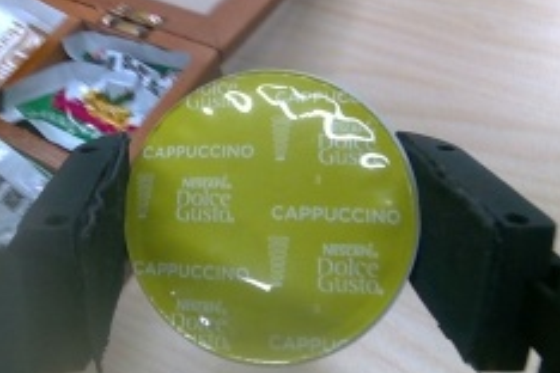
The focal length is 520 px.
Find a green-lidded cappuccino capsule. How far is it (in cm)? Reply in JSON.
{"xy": [274, 213], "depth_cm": 8.5}
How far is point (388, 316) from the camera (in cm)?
18.4
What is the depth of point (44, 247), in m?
0.069
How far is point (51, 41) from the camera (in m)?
0.214
